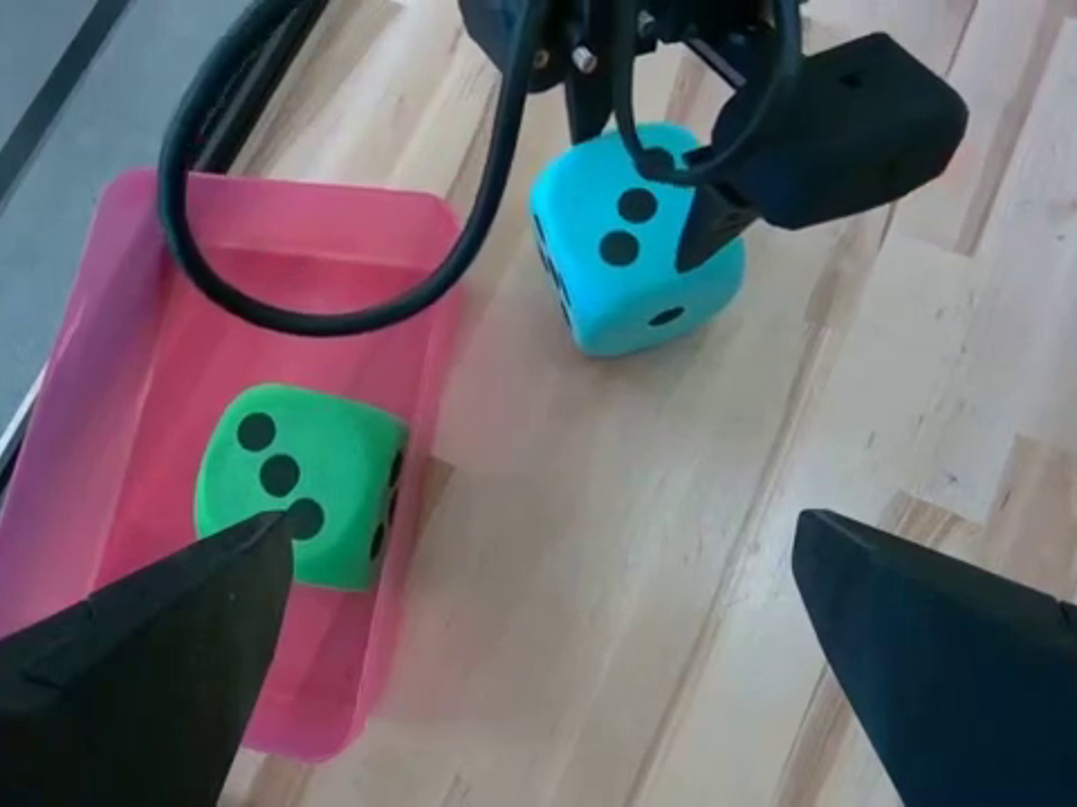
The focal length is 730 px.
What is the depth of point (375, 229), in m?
0.381
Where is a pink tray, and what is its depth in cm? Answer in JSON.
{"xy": [324, 247], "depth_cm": 40.8}
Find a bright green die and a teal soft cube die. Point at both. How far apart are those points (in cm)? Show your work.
Bright green die: at (308, 447), depth: about 30.3 cm
Teal soft cube die: at (606, 214), depth: about 31.5 cm
Difference across the image: about 16.1 cm
Depth difference = 31.5 - 30.3 = 1.2 cm
Total distance = sqrt(difference across the image^2 + depth difference^2) = sqrt(16.1^2 + 1.2^2) = 16.1 cm
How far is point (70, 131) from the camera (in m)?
1.566
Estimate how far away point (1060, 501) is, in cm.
33.5
